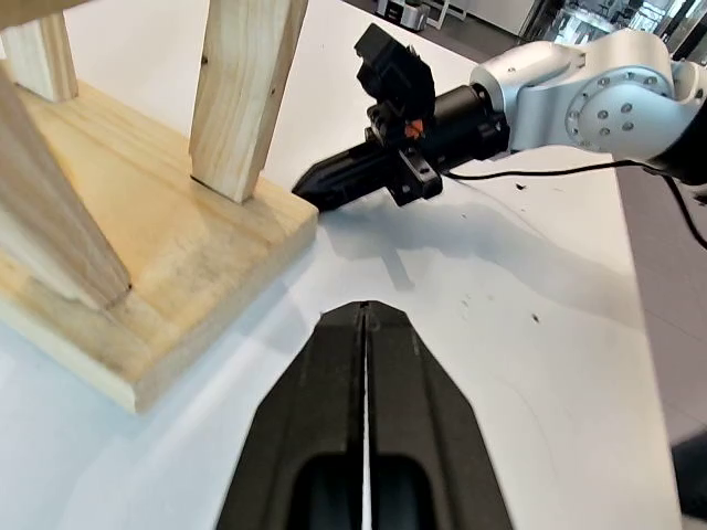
> I want to know how far the spot at (304, 194) is from the camera. Report lengths in inches. A rough figure will do. Format: JSON
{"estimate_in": 9}
> Okay, the spot at (168, 321) versus the spot at (17, 135): which one's closer to the camera? Format: JSON
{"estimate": "spot at (17, 135)"}
> Now determine: the spot at (482, 358) or the spot at (497, 118), which is farther from the camera? Format: JSON
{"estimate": "spot at (497, 118)"}
